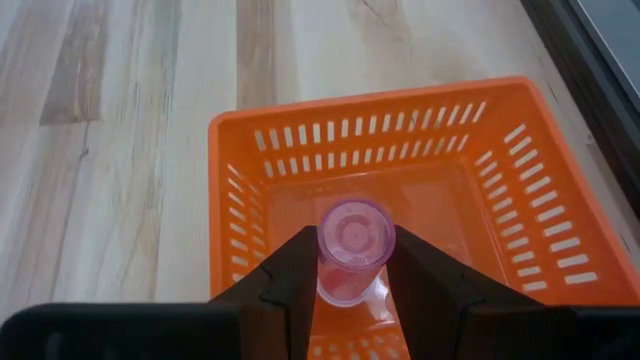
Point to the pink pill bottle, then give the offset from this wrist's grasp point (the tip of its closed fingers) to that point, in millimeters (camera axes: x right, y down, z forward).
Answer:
(352, 248), offset (-1, 1, -15)

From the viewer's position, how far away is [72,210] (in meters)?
0.189

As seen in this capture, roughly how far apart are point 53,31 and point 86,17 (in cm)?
2.6

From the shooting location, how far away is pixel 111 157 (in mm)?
203

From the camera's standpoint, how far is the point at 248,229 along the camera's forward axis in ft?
0.506

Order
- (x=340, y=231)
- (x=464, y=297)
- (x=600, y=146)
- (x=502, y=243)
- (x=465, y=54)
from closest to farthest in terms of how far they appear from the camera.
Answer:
(x=464, y=297) → (x=340, y=231) → (x=502, y=243) → (x=600, y=146) → (x=465, y=54)

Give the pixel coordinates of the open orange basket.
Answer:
[520, 171]

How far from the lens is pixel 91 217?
7.38 inches

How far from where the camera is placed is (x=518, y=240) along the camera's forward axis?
16.4 cm

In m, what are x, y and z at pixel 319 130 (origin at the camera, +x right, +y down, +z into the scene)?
(-0.001, -0.025, 0.162)

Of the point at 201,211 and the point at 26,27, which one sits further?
the point at 26,27

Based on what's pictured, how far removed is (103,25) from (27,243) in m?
0.172

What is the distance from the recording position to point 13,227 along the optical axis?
0.185 metres

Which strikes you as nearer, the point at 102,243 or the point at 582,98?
the point at 102,243

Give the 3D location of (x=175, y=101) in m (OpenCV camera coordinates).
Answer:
(-0.099, -0.054, 0.221)

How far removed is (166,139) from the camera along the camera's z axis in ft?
0.684

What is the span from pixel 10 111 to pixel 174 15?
0.132 meters

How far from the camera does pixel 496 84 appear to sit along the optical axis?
0.497ft

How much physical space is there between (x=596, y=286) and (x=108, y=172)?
255 millimetres
